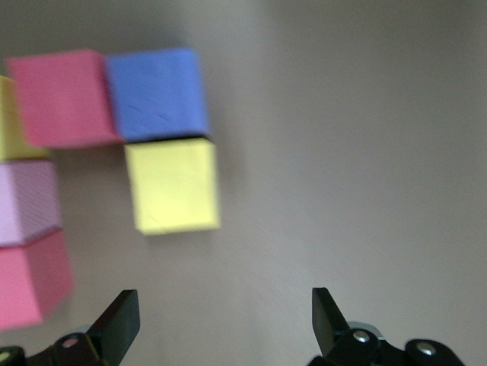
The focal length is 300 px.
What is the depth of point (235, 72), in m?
0.270
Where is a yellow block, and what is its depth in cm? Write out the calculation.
Pixel: (171, 173)
Edge pixels: (169, 141), (177, 231)
Size in the image = sqrt((177 - 169)**2 + (231 - 141)**2) = 90 px
Real size ~ 6.7 cm
Distance = focal length * real size / size in the image = 300 * 6.7 / 90 = 22.3 cm
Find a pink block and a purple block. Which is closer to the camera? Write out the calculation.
Pink block: pixel (62, 91), depth ~ 20.5 cm
Purple block: pixel (29, 202), depth ~ 22.8 cm
Depths: 20.5 < 22.8
Answer: pink block
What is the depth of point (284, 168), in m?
0.283
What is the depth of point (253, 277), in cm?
29.2
